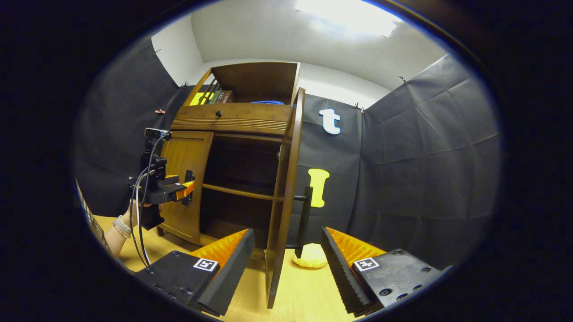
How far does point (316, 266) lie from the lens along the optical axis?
483 millimetres

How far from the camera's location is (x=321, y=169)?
1.063m

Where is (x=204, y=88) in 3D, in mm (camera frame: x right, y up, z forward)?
(-799, 825, 1019)

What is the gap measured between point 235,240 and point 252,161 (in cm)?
78.0

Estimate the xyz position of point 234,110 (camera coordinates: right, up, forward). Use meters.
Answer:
(-0.217, 0.251, 0.522)

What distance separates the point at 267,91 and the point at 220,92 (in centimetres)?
34.3

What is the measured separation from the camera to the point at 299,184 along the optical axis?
1.032 meters

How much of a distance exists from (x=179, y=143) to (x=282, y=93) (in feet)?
2.519

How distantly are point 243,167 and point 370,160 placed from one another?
929 millimetres

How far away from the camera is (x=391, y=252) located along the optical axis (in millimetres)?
62

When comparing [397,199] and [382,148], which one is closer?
[397,199]

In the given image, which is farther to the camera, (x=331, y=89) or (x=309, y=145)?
(x=331, y=89)

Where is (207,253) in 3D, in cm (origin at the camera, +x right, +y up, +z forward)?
(-6.3, -8.0, 7.8)

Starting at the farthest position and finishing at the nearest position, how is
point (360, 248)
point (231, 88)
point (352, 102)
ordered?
point (352, 102), point (231, 88), point (360, 248)

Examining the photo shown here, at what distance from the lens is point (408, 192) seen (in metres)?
0.576

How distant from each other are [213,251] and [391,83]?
2.975 m

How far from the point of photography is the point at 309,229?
1004mm

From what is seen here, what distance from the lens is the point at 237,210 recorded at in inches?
31.67

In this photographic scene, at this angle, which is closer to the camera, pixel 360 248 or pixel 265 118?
pixel 360 248

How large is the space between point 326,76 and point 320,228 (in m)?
2.181

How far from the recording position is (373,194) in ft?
2.856

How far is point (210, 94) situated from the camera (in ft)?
2.533

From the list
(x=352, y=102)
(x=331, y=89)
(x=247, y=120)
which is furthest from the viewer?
(x=331, y=89)
